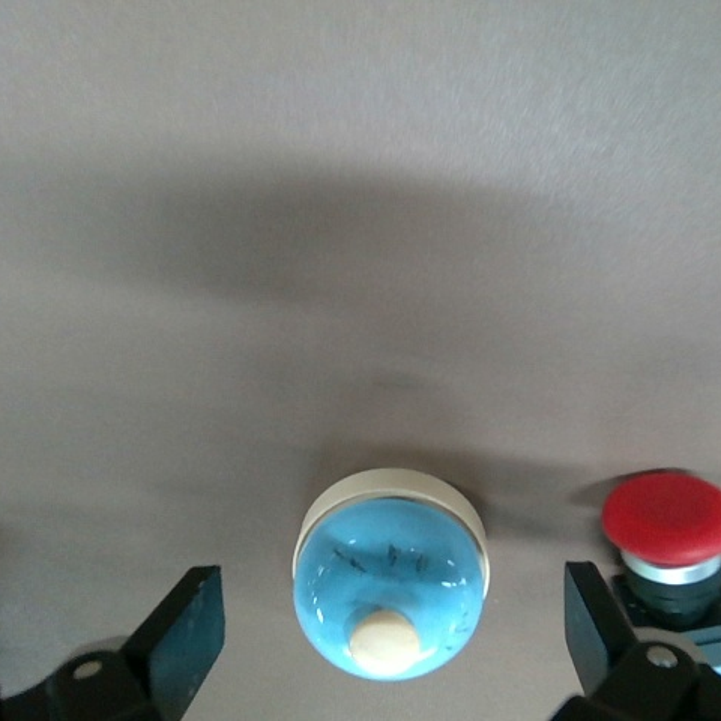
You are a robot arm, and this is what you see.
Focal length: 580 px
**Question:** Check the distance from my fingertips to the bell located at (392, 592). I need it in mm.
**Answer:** Around 7 millimetres.

